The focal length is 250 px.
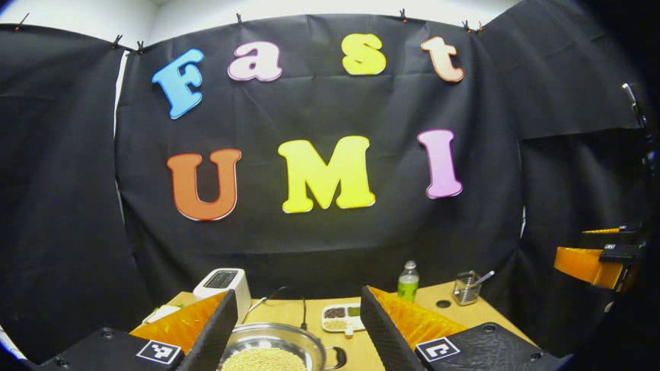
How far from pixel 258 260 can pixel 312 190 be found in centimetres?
35.1

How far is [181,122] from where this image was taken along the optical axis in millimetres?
827

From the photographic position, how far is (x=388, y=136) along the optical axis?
2.871 ft

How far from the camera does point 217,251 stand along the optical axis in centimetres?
80.4

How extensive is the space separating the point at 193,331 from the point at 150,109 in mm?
1130

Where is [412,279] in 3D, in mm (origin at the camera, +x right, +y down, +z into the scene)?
(231, 288, 597)

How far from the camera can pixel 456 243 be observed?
0.860m

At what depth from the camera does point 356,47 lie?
87.0 cm

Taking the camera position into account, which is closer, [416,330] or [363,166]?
[416,330]

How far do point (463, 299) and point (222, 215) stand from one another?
2.888 ft

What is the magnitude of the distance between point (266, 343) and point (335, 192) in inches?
23.64

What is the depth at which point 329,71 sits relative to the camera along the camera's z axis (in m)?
0.867

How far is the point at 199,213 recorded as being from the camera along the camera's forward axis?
2.648 ft

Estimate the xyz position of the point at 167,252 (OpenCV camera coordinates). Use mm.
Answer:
(-643, 305, 781)

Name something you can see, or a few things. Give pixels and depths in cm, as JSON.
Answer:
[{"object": "white toaster", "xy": [221, 284], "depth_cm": 58.1}]

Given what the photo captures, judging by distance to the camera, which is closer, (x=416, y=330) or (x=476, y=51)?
(x=416, y=330)

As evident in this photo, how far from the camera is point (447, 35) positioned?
2.850 ft
